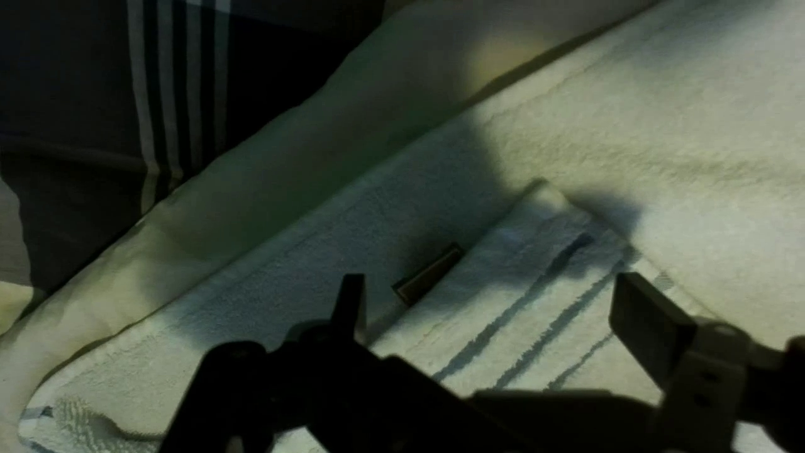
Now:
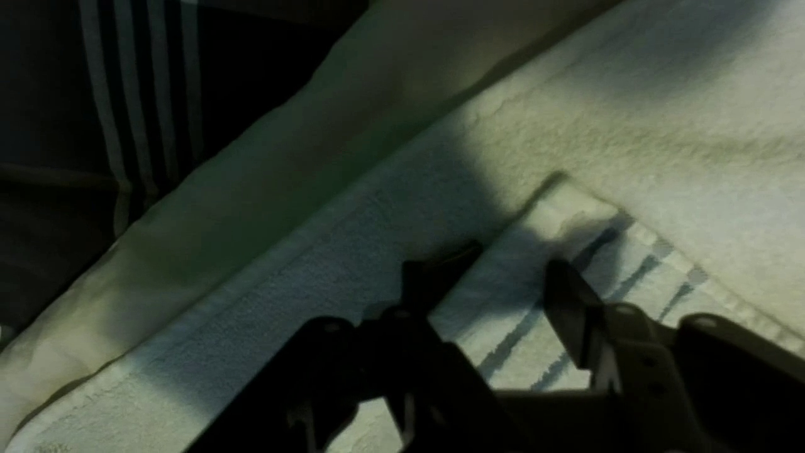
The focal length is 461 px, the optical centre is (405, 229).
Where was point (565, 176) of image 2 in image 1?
[544, 184]
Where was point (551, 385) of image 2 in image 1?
[522, 373]
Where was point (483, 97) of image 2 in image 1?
[477, 110]
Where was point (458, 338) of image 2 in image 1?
[442, 329]
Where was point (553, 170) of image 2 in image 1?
[533, 178]
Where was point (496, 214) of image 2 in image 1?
[482, 214]
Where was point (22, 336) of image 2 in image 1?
[55, 296]
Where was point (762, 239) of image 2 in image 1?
[724, 253]
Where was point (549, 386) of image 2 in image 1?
[521, 374]
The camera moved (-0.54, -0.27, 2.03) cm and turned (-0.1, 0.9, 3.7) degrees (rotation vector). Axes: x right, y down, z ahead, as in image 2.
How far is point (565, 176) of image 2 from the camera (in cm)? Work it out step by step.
Same point in image 1: (544, 184)
Lens distortion: small
Without the rotation = (544, 184) rotated by (0.1, -0.9, -3.7) degrees = (533, 175)
Parallax in x = 533 − 565 = -32 px
Pixels from centre = 533 − 405 = 128 px
Depth = (focal length × move right − pixels from centre × move ahead) / parallax = (461 × (-0.54) − 128 × 2.03) / (-32) = (-248.94 − 259.84) / (-32) = -508.78 / (-32) = 15.9 cm
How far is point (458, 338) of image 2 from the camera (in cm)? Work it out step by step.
Same point in image 1: (442, 329)
Lens distortion: small
Without the rotation = (442, 329) rotated by (0.1, -0.9, -3.7) degrees = (441, 326)
Parallax in x = 441 − 458 = -17 px
Pixels from centre = 441 − 405 = 36 px
Depth = (focal length × move right − pixels from centre × move ahead) / parallax = (461 × (-0.54) − 36 × 2.03) / (-17) = (-248.94 − 73.08) / (-17) = -322.02 / (-17) = 18.9 cm
